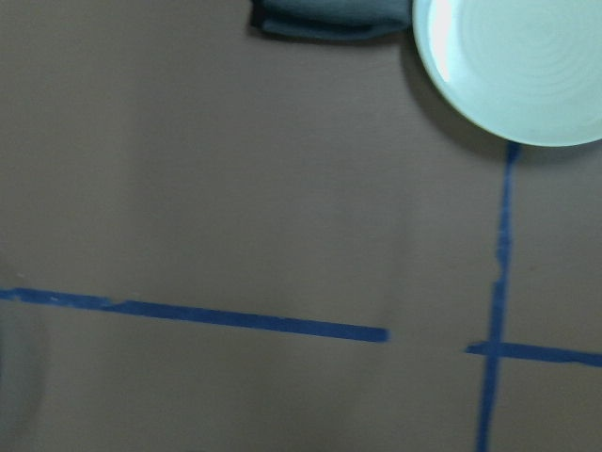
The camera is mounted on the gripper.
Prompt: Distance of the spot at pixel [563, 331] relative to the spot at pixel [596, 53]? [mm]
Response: 198 millimeters

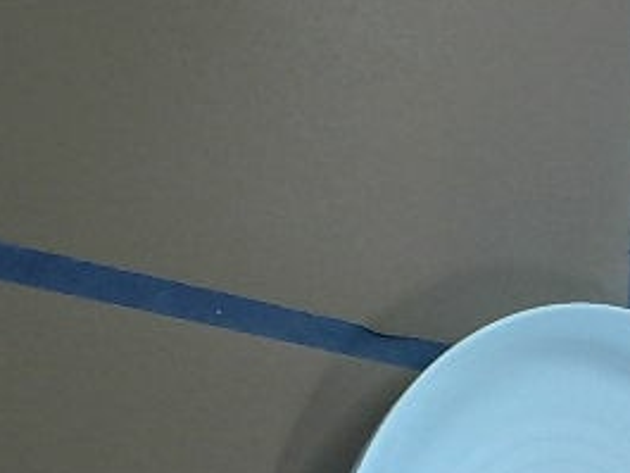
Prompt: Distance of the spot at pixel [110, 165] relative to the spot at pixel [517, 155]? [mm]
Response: 141 millimeters

